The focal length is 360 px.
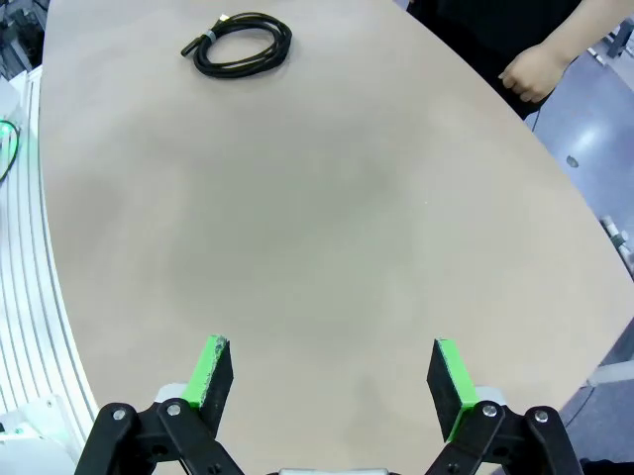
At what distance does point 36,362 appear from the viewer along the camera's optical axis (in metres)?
0.403

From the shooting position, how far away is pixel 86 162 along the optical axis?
0.364 meters

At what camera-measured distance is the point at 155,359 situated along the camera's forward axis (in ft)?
0.949

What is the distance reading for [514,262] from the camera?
0.339 metres

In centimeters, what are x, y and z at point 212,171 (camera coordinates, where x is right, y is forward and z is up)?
(-11.3, 36.2, 7.8)

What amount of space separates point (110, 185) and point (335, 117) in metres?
0.270

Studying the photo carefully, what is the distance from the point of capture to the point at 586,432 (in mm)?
1031

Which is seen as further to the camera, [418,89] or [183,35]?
[183,35]

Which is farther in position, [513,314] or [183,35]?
[183,35]

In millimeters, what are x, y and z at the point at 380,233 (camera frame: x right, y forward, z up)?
(60, 344, 12)

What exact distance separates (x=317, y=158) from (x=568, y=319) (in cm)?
32.7

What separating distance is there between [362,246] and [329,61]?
0.868ft

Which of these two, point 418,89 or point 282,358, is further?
point 418,89

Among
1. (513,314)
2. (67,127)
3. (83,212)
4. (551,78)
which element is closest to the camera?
(513,314)

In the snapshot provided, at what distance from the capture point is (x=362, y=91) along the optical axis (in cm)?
41.4

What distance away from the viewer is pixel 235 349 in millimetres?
298

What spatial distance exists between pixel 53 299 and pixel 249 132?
397mm

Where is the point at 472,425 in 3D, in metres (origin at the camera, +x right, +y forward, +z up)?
(0.041, 0.082, -0.049)

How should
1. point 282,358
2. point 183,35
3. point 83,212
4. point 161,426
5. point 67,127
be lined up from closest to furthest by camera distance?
point 161,426 < point 282,358 < point 83,212 < point 67,127 < point 183,35

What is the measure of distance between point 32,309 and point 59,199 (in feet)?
0.771

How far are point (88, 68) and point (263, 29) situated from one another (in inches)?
11.19

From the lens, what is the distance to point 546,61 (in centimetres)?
48.7

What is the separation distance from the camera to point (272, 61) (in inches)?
16.36
